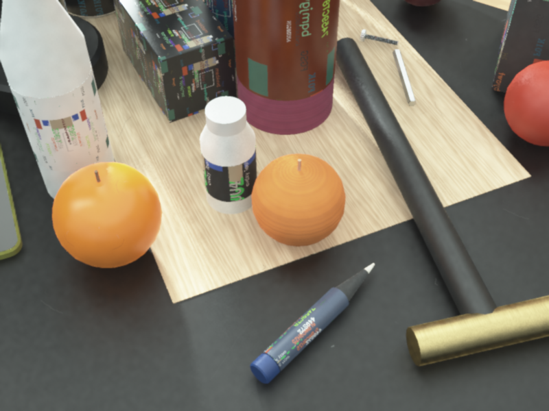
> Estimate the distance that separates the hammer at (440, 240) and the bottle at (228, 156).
~16.9 centimetres
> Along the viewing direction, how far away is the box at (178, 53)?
~61.6 centimetres
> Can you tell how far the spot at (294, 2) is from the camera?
~55.0 centimetres
